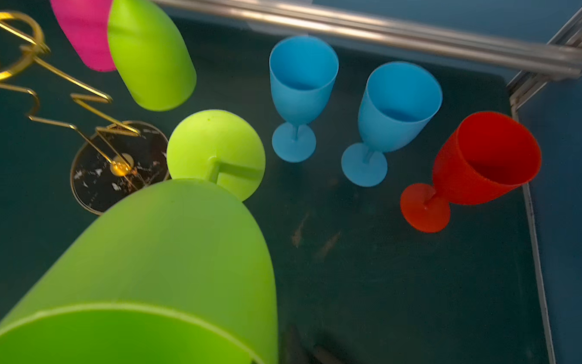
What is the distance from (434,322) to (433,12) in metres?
0.474

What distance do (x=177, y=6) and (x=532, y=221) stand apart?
0.701 meters

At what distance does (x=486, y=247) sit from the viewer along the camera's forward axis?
441mm

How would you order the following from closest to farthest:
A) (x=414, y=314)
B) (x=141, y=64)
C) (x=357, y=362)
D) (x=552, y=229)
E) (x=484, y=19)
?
(x=141, y=64), (x=357, y=362), (x=414, y=314), (x=552, y=229), (x=484, y=19)

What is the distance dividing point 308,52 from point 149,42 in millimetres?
195

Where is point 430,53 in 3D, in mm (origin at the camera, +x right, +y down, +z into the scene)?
(247, -215, 531)

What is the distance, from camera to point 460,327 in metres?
0.396

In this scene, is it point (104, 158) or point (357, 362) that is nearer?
point (357, 362)

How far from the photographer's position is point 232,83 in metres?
0.540

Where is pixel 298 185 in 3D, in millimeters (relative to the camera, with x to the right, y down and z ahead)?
(10, 3, 466)

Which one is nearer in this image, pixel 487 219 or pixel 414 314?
pixel 414 314

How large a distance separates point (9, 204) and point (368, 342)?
56.1cm

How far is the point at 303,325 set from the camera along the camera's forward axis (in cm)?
38.5

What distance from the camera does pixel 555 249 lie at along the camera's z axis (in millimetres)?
460

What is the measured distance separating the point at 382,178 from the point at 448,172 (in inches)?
5.57

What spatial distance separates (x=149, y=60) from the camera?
28.0 centimetres

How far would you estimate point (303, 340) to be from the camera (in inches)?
14.89

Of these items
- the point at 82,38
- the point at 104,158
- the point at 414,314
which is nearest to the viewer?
the point at 82,38

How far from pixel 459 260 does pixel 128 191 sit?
1.615 ft

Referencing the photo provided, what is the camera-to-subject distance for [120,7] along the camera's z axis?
0.254m

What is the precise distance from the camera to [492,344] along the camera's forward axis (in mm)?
390

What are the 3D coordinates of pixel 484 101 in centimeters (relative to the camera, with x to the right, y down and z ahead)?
(35.1, -13.9, 55.3)
